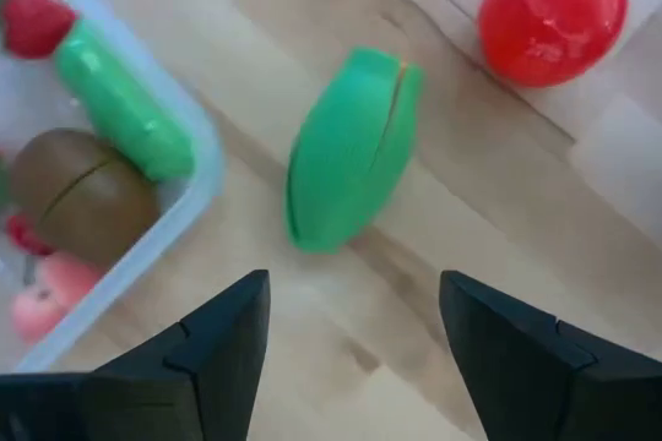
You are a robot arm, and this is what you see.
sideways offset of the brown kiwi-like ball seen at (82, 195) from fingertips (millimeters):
113 to the left
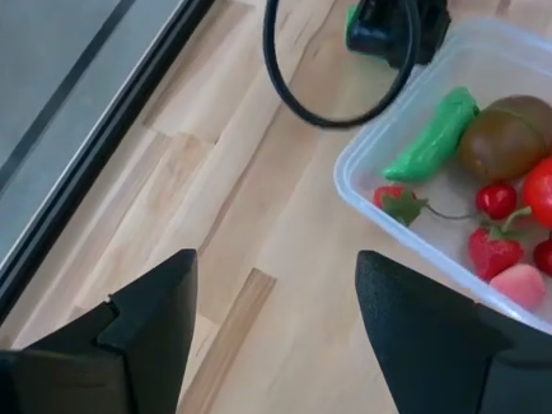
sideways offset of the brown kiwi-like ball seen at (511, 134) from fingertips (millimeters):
173 to the right
